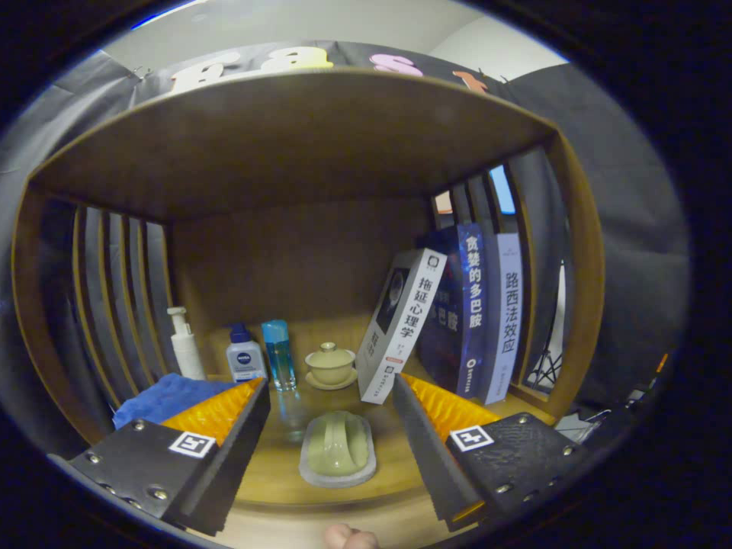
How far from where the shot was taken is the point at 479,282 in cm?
27.5

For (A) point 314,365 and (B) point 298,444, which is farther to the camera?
(A) point 314,365

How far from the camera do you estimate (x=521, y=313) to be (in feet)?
0.889

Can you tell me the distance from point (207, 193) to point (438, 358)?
44.1 cm

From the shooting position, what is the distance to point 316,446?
0.597ft

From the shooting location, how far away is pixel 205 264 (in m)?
0.389

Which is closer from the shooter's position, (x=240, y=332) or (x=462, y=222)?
(x=240, y=332)

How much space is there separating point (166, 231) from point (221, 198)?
15.9cm

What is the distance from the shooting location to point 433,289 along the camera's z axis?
0.305m

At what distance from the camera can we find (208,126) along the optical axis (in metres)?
0.139

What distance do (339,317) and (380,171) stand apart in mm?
292

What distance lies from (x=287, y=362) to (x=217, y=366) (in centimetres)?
17.7

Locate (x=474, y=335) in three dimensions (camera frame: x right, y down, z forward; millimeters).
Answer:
(136, 82, 278)

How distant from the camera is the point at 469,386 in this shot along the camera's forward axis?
0.924 ft

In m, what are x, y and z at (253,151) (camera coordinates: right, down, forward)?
(-0.109, -0.147, 0.207)

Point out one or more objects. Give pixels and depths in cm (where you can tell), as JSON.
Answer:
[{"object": "blue cloth", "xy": [165, 396], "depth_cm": 19.7}, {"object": "white pump bottle", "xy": [184, 342], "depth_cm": 29.9}, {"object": "wooden cabinet shelf", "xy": [295, 153], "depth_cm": 23.4}, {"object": "small blue-capped bottle", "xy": [245, 354], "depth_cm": 34.0}, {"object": "green cleaning brush", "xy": [338, 451], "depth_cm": 16.5}, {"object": "clear blue bottle", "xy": [280, 354]}]

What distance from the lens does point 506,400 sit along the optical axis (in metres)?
0.257

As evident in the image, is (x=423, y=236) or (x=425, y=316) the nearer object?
(x=425, y=316)
